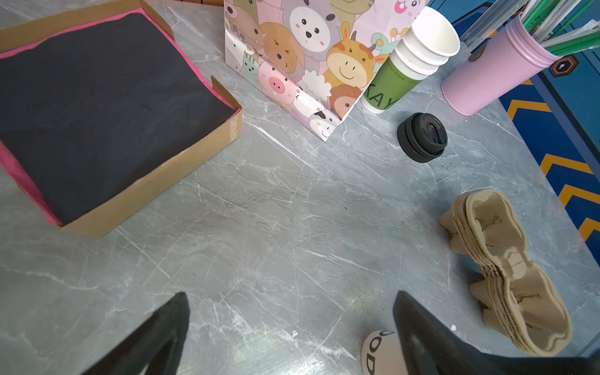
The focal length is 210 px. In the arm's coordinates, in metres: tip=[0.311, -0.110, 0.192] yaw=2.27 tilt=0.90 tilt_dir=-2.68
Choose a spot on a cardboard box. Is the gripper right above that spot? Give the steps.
Cardboard box: at (94, 224)
Where the gripper would land: (250, 288)
Offset right in the picture ~ -0.157 m
Offset up in the picture ~ 0.055 m
Picture right, in the arm's axes = (cos(yaw), sin(yaw)) = (cos(2.27), sin(2.27)) = (-0.644, 0.765)
Picture up, in the arm's axes = (-sin(yaw), cos(yaw)) = (-0.765, -0.644)
Move = offset right * picture right + offset up * picture up = -0.157 * (-0.644, 0.765) + 0.055 * (-0.765, -0.644) = (0.059, -0.156) m
Goal = tip + move = (0.311, -0.110) + (0.059, -0.156) = (0.370, -0.266) m
Length of the move = sqrt(0.059**2 + (-0.156)**2) = 0.167 m
Lined up (within 0.02 m)? 0.167 >= 0.02, so no
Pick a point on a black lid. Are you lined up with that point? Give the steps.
Black lid: at (422, 132)
Where the gripper would land: (250, 288)
Offset right in the picture ~ 0.282 m
Offset up in the picture ~ 0.237 m
Picture right, in the arm's axes = (cos(yaw), sin(yaw)) = (cos(2.27), sin(2.27)) = (-0.644, 0.765)
Picture up, in the arm's axes = (-sin(yaw), cos(yaw)) = (-0.765, -0.644)
Move = offset right * picture right + offset up * picture up = 0.282 * (-0.644, 0.765) + 0.237 * (-0.765, -0.644) = (-0.363, 0.063) m
Goal = tip + move = (0.311, -0.110) + (-0.363, 0.063) = (-0.052, -0.047) m
Length of the move = sqrt((-0.363)**2 + 0.063**2) = 0.368 m
Lined up (within 0.02 m)? 0.368 >= 0.02, so no
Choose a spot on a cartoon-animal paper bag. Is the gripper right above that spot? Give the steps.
Cartoon-animal paper bag: at (309, 50)
Where the gripper would land: (250, 288)
Offset right in the picture ~ 0.037 m
Offset up in the picture ~ 0.242 m
Picture right, in the arm's axes = (cos(yaw), sin(yaw)) = (cos(2.27), sin(2.27)) = (-0.644, 0.765)
Picture up, in the arm's axes = (-sin(yaw), cos(yaw)) = (-0.765, -0.644)
Move = offset right * picture right + offset up * picture up = 0.037 * (-0.644, 0.765) + 0.242 * (-0.765, -0.644) = (-0.209, -0.128) m
Goal = tip + move = (0.311, -0.110) + (-0.209, -0.128) = (0.102, -0.238) m
Length of the move = sqrt((-0.209)**2 + (-0.128)**2) = 0.245 m
Lined up (within 0.02 m)? 0.245 >= 0.02, so no
